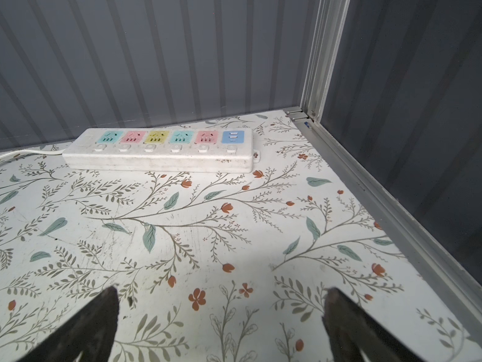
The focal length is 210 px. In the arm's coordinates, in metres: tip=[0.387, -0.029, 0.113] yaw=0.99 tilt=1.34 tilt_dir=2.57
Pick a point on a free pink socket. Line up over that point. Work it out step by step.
Free pink socket: pixel (207, 136)
Where the gripper would land: (226, 357)
Offset right in the picture ~ -0.024 m
Offset up in the picture ~ 0.258 m
Picture right, in the arm's axes = (cos(yaw), sin(yaw)) = (cos(0.99), sin(0.99)) = (0.549, 0.836)
Picture up, in the arm's axes = (-sin(yaw), cos(yaw)) = (-0.836, 0.549)
Move = offset right * picture right + offset up * picture up = -0.024 * (0.549, 0.836) + 0.258 * (-0.836, 0.549) = (-0.229, 0.122) m
Goal = tip + move = (0.387, -0.029) + (-0.229, 0.122) = (0.158, 0.093) m
Distance to move = sqrt((-0.229)**2 + 0.122**2) = 0.259 m
Lined up before moving (within 0.02 m)? 0.259 >= 0.02, so no
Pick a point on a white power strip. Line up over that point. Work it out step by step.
White power strip: pixel (119, 149)
Where the gripper would land: (226, 357)
Offset right in the picture ~ -0.159 m
Offset up in the picture ~ 0.237 m
Picture right, in the arm's axes = (cos(yaw), sin(yaw)) = (cos(0.99), sin(0.99)) = (0.549, 0.836)
Picture up, in the arm's axes = (-sin(yaw), cos(yaw)) = (-0.836, 0.549)
Move = offset right * picture right + offset up * picture up = -0.159 * (0.549, 0.836) + 0.237 * (-0.836, 0.549) = (-0.285, -0.003) m
Goal = tip + move = (0.387, -0.029) + (-0.285, -0.003) = (0.102, -0.032) m
Distance to move = sqrt((-0.285)**2 + (-0.003)**2) = 0.285 m
Lined up before moving (within 0.02 m)? 0.285 >= 0.02, so no
